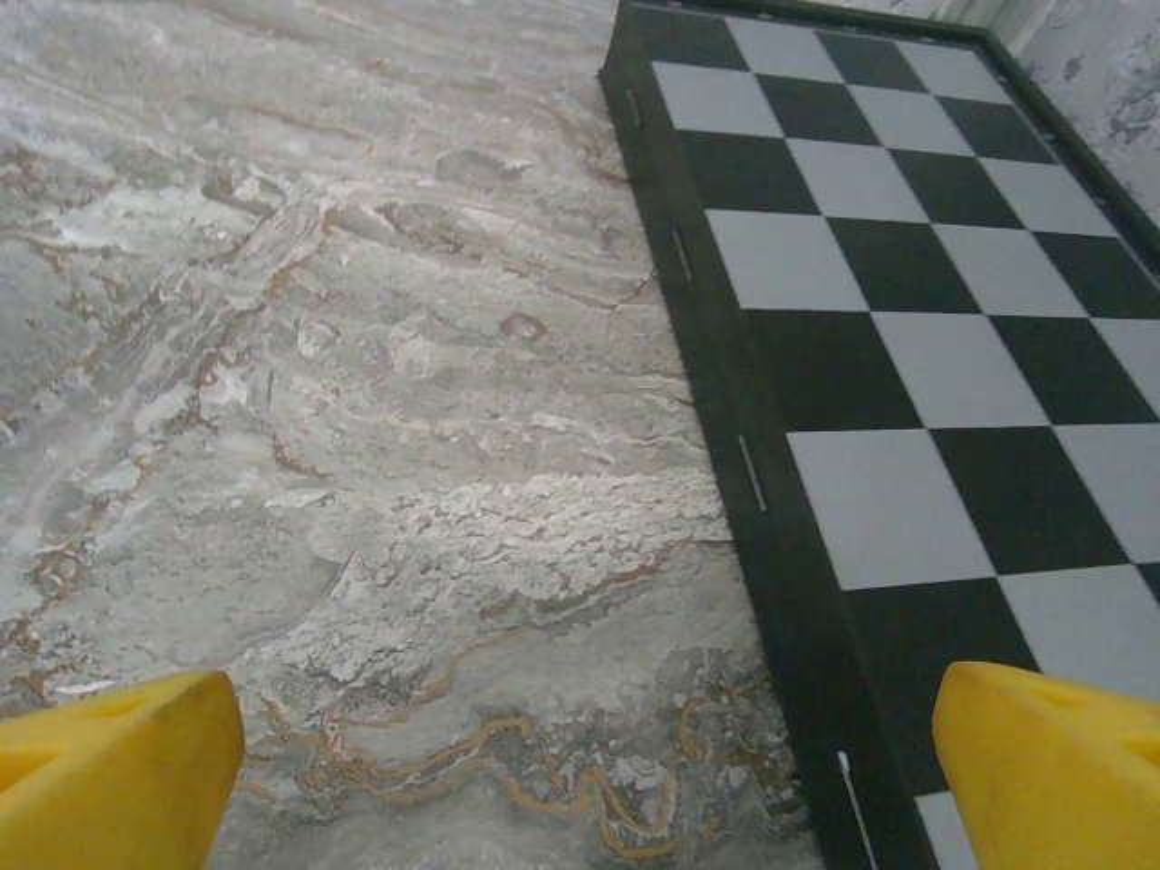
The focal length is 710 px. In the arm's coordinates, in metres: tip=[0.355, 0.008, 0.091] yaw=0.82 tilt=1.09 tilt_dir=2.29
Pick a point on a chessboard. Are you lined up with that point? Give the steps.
Chessboard: pixel (907, 309)
Where the gripper would land if it went straight down: (527, 800)
Error right in the picture ~ 0.100 m
Error up in the picture ~ 0.122 m
Picture right, in the arm's axes = (cos(yaw), sin(yaw)) = (cos(0.82), sin(0.82)) = (0.682, 0.731)
Picture up, in the arm's axes = (-sin(yaw), cos(yaw)) = (-0.731, 0.682)
Move = error right * picture right + error up * picture up = 0.100 * (0.682, 0.731) + 0.122 * (-0.731, 0.682) = (-0.021, 0.156) m
Goal = tip + move = (0.355, 0.008) + (-0.021, 0.156) = (0.334, 0.164) m
Length of the move = sqrt((-0.021)**2 + 0.156**2) = 0.157 m
Lined up (within 0.02 m)? 0.157 >= 0.02, so no
